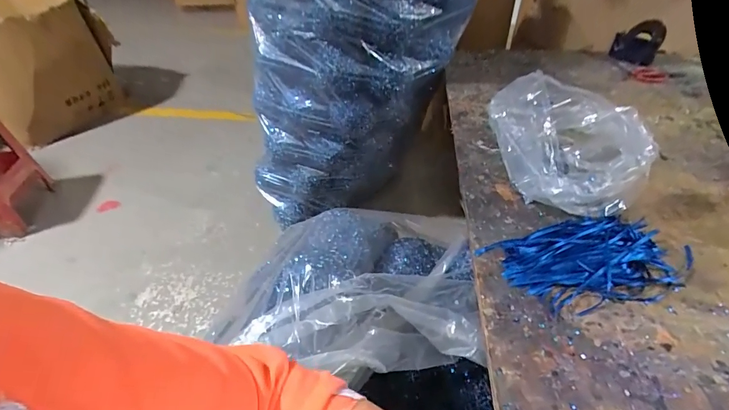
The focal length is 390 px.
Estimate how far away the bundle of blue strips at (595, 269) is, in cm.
57.2
